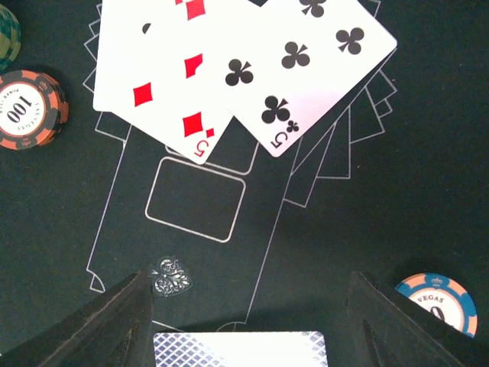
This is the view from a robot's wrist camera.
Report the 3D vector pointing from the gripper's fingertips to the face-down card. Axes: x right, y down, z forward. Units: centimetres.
-0.4, 4.8, 5.0
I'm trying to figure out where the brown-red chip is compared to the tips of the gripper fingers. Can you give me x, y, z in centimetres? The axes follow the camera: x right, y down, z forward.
-11.0, -7.2, 5.2
